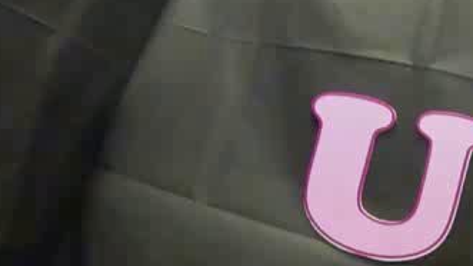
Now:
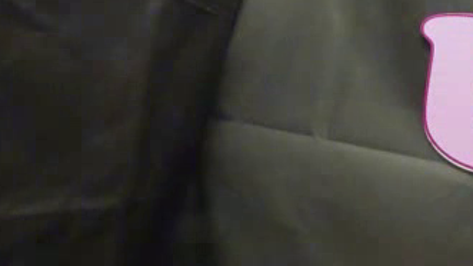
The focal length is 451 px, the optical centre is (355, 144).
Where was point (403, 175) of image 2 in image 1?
[279, 248]
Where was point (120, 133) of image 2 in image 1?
[3, 177]
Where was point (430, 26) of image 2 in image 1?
[322, 104]
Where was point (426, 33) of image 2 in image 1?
[317, 111]
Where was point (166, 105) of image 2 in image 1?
[51, 152]
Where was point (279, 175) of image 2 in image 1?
[154, 234]
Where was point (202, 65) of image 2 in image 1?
[91, 113]
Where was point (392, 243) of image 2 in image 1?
out of view
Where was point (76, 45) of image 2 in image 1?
out of view
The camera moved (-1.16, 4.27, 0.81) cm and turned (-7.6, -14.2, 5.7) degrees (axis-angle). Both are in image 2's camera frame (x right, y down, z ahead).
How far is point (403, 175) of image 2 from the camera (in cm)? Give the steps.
Same point in image 1: (279, 248)
Lens distortion: too large to triangulate
Estimated depth ≈ 74.8 cm
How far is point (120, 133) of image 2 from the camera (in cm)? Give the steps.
Same point in image 1: (3, 177)
Lens distortion: too large to triangulate
Estimated depth ≈ 62.9 cm
